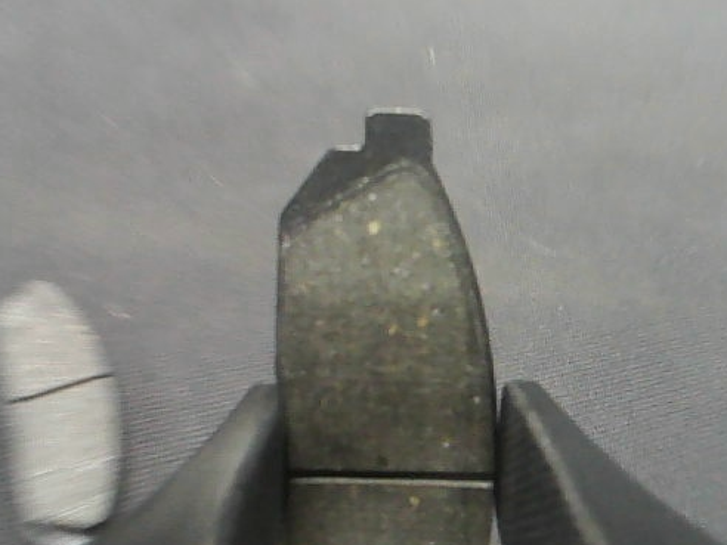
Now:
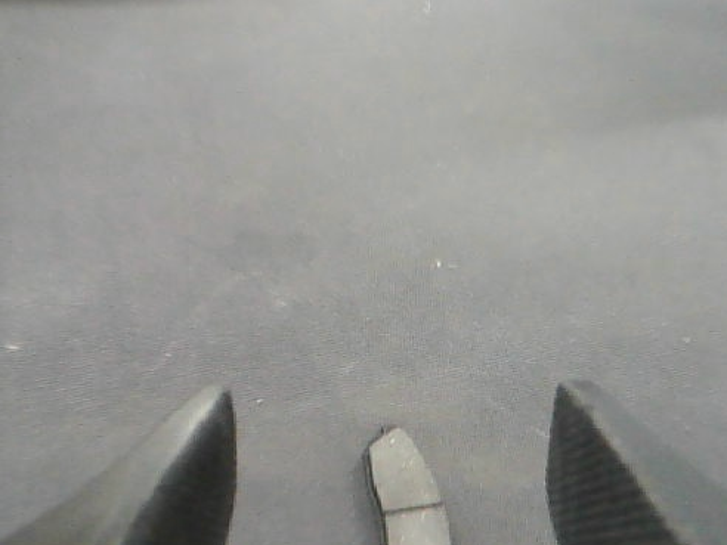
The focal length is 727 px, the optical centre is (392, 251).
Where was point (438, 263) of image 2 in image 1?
[430, 51]
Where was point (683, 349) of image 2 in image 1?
[695, 170]
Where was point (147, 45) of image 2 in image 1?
out of view
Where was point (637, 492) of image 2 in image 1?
on the gripper
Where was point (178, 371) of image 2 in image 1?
[123, 141]
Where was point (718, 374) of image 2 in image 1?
out of view
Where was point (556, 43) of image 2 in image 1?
out of view
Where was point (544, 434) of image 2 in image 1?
[539, 244]
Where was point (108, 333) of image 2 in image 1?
[39, 90]
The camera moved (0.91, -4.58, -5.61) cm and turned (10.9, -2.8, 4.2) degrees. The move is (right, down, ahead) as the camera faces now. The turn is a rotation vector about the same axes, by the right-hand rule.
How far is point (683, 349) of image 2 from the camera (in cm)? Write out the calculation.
In image 1: (695, 170)
Lens distortion: small
With the camera's turn undone = (695, 170) rotated by (-10.9, 2.8, -4.2) degrees = (734, 285)
Shift in y = 285 − 349 = -64 px
Pixels from centre = 285 − 251 = 34 px
Depth = (focal length × move down − pixels from centre × move ahead) ÷ shift = (727 × (-4.58) − 34 × (-5.61)) ÷ (-64) = (-3329.66 − (-190.74)) ÷ (-64) = -3138.92 ÷ (-64) = 49.0 cm
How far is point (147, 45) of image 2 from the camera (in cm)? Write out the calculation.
In image 1: out of view, so can't triangulate
Depth by eye ≈ 69.3 cm
